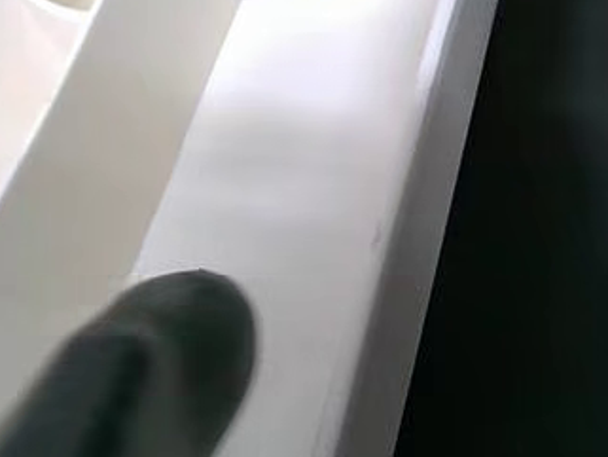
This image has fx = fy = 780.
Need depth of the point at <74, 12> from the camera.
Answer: ~148 millimetres
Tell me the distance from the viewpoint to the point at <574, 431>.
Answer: ~101 millimetres
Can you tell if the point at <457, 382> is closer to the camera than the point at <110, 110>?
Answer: Yes
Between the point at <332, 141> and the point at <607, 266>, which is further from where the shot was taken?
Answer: The point at <332, 141>
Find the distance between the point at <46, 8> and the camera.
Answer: ~154 millimetres
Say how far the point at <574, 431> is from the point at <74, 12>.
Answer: ~113 millimetres
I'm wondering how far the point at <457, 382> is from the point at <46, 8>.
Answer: ~105 millimetres
